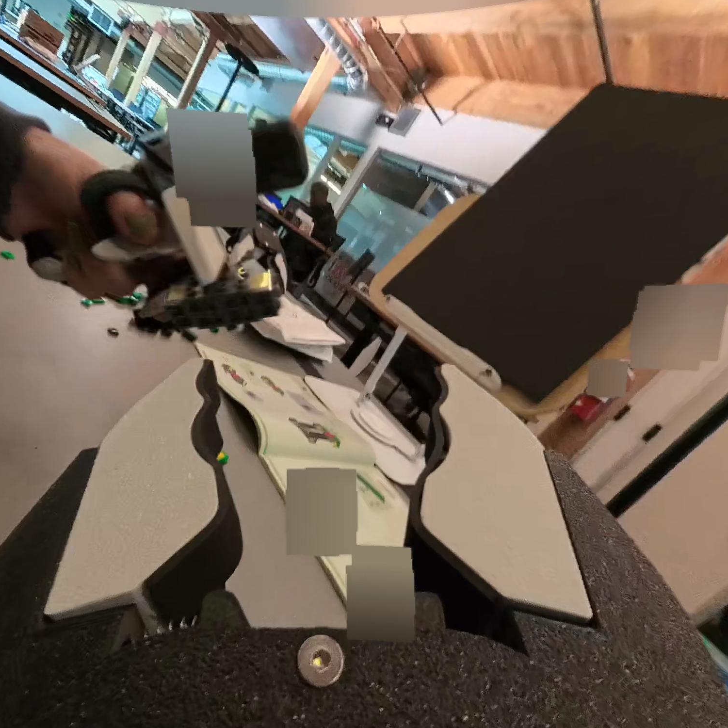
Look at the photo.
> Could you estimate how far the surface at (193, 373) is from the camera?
Somewhere near 10.9 centimetres.
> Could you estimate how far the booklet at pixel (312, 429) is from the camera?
Somewhere near 40.1 centimetres.
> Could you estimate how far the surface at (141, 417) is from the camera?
Somewhere near 9.0 centimetres.
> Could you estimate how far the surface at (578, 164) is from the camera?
Somewhere near 58.9 centimetres.
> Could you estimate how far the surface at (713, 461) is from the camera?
Somewhere near 302.9 centimetres.
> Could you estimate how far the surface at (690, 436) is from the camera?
Somewhere near 127.5 centimetres.
